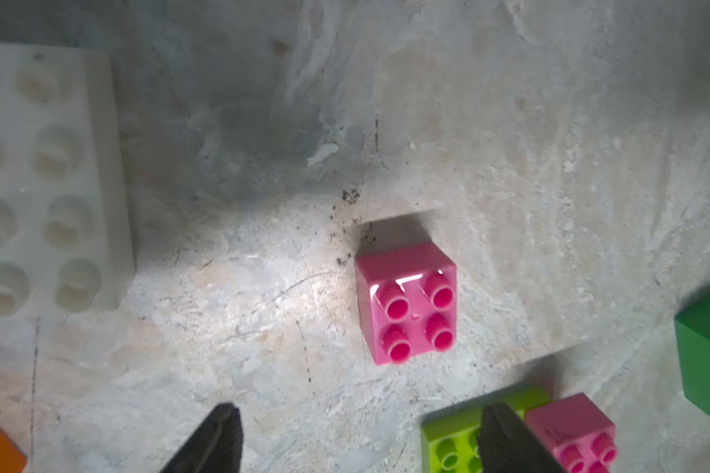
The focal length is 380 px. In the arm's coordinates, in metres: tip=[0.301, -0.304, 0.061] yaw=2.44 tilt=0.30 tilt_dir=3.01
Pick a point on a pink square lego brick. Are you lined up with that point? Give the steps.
Pink square lego brick: pixel (406, 280)
Going straight down, the gripper lands at: (325, 298)
Offset right in the picture ≈ 0.026 m
Offset up in the picture ≈ 0.013 m
Picture right, in the arm's axes = (cos(yaw), sin(yaw)) = (cos(2.44), sin(2.44)) = (-0.764, 0.645)
Picture up, in the arm's axes = (-sin(yaw), cos(yaw)) = (-0.645, -0.764)
Move = offset right × picture right + offset up × picture up = 0.026 × (-0.764, 0.645) + 0.013 × (-0.645, -0.764) = (-0.028, 0.007) m
Target = tip + move = (0.301, -0.304) + (-0.028, 0.007) = (0.273, -0.297) m
Length of the move = √((-0.028)² + 0.007²) = 0.029 m
Lined up (within 0.02 m)? 0.029 ≥ 0.02, so no
